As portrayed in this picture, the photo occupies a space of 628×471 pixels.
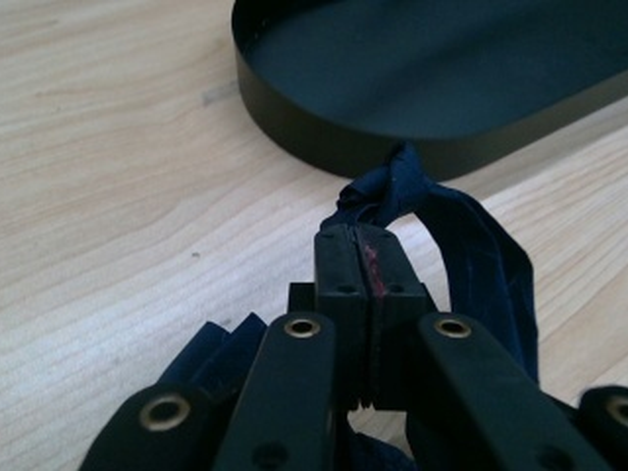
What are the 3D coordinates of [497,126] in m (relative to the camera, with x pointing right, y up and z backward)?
(0.074, 0.044, -0.171)

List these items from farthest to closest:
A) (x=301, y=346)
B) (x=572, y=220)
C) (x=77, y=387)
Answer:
(x=572, y=220) → (x=77, y=387) → (x=301, y=346)

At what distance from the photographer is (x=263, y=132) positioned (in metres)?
0.201

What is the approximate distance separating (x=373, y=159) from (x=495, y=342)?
119 millimetres

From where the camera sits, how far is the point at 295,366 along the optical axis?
62 millimetres

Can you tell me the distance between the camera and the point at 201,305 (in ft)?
0.507

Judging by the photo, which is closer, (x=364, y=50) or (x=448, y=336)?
(x=448, y=336)

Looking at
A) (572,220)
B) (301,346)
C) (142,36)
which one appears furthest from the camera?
(142,36)

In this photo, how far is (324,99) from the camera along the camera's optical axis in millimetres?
213

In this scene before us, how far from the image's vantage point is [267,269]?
0.538ft

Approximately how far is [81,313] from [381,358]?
0.118 metres

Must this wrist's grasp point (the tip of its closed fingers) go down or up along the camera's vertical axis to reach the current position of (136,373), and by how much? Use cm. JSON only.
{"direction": "down", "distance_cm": 3.8}

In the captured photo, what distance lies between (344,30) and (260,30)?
4.8 cm

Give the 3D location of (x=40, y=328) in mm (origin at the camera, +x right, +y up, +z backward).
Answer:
(-95, -32, -146)

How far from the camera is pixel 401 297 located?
78 millimetres

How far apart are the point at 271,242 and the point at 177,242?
1.46 inches

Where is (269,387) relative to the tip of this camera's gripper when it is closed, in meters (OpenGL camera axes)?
(-0.015, -0.013, 0.055)

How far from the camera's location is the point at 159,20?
24.3 cm

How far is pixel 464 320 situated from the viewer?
0.074 metres

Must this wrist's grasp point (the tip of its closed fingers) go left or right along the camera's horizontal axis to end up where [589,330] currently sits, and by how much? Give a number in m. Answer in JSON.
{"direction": "right", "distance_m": 0.095}

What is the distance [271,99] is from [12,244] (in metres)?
0.117

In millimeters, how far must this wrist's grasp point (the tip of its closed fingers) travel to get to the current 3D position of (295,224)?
65

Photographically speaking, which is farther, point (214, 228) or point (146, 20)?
point (146, 20)

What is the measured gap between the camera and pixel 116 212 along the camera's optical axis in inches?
6.81

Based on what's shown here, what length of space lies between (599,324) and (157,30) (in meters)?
0.258

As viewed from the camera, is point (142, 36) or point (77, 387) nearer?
point (77, 387)

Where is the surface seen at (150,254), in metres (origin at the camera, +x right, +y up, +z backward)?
(-0.063, -0.007, -0.164)
